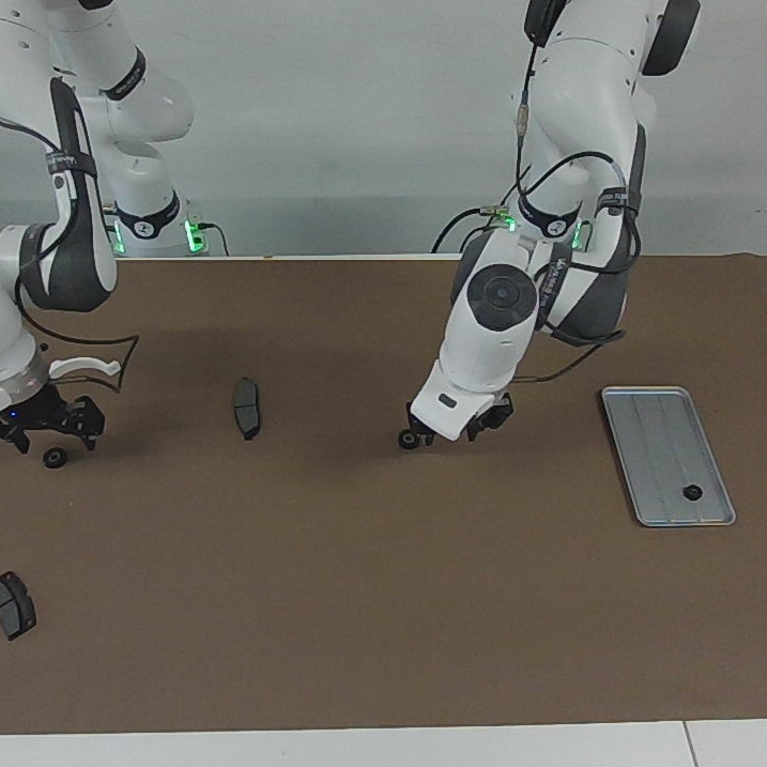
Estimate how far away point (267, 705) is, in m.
0.791
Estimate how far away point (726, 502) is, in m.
0.958
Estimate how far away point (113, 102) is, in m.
1.067
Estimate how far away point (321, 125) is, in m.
1.721
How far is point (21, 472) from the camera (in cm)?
96.7
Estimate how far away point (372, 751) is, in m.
0.770
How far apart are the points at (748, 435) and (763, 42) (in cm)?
113.3
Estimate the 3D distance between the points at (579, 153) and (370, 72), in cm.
101.6
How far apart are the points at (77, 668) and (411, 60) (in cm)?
145.2
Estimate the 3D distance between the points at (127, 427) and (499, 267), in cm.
64.3
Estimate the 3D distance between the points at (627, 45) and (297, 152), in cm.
118.7
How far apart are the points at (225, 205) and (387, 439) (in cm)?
117.3
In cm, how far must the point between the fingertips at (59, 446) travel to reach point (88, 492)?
7.9
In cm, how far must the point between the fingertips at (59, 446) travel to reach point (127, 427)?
11.2
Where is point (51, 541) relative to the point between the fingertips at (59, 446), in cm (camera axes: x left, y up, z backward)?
-0.1, -12.9, 2.5
